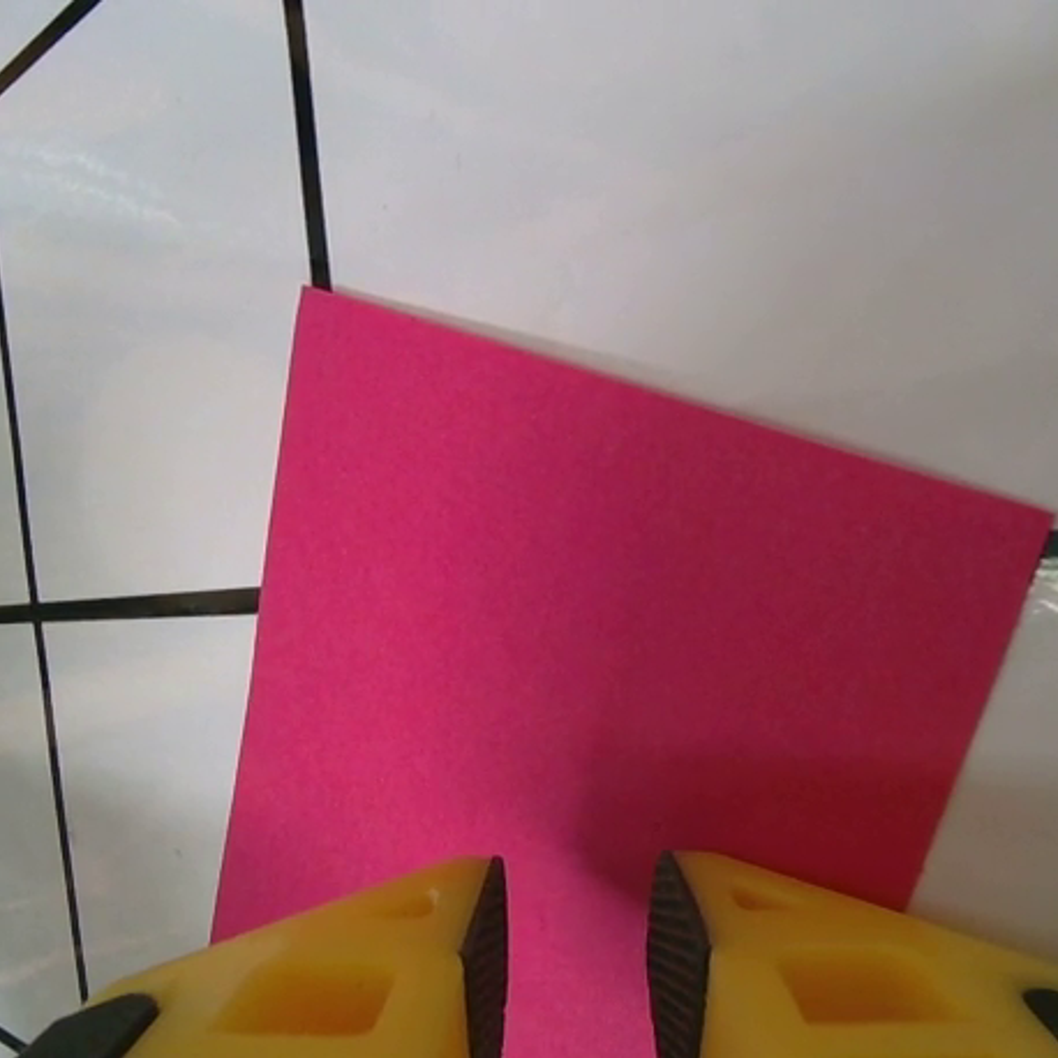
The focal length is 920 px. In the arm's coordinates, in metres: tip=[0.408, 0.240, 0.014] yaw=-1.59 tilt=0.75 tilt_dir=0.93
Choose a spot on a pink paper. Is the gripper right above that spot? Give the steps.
Pink paper: pixel (592, 622)
Where the gripper would land: (622, 881)
Gap right in the picture ~ -0.003 m
Gap up in the picture ~ 0.028 m
Picture right, in the arm's axes = (cos(yaw), sin(yaw)) = (cos(-1.59), sin(-1.59)) = (-0.019, -1.000)
Picture up, in the arm's axes = (-sin(yaw), cos(yaw)) = (1.000, -0.019)
Move = gap right * picture right + gap up * picture up = -0.003 * (-0.019, -1.000) + 0.028 * (1.000, -0.019) = (0.028, 0.002) m
Goal = tip + move = (0.408, 0.240) + (0.028, 0.002) = (0.436, 0.242) m
Length of the move = sqrt(0.028**2 + 0.002**2) = 0.028 m
Lined up (within 0.02 m)? 0.028 >= 0.02, so no
